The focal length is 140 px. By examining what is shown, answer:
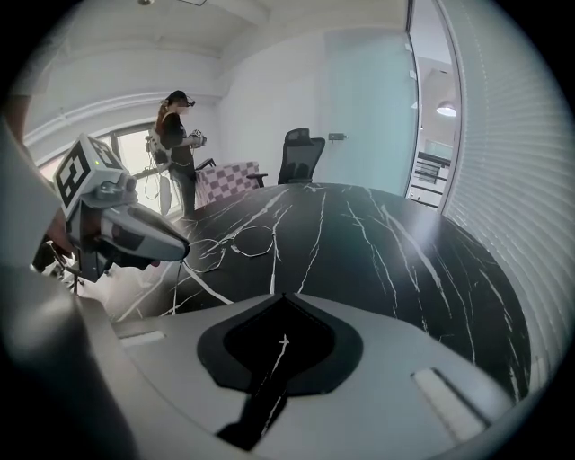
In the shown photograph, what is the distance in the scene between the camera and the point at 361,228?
24.4 cm

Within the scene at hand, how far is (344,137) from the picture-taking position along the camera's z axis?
122.7 cm

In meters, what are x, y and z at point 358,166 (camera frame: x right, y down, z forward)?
(0.787, -0.674, 1.330)

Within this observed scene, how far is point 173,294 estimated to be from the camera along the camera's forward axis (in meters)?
0.136

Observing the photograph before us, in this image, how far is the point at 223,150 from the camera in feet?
7.830

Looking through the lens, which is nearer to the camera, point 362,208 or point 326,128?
point 362,208

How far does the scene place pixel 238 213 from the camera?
1.100ft

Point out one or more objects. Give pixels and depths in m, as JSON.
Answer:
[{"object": "person", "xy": [175, 145], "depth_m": 0.913}, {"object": "black office chair", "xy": [301, 154], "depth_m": 1.316}, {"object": "checked chair", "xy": [228, 182], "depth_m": 1.275}]

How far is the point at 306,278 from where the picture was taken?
158mm

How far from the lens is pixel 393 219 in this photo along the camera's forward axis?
0.879ft

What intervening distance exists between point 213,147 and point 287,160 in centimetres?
198.4

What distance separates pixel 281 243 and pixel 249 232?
0.242 feet

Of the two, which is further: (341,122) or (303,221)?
(341,122)

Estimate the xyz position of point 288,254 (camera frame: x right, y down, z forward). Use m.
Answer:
(0.003, 0.040, 0.197)

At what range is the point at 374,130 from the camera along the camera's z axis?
1.071 m

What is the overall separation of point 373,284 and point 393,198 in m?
0.404

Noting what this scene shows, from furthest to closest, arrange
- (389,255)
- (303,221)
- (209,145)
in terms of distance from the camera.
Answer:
(209,145) > (303,221) > (389,255)

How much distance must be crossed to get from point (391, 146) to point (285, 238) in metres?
1.585
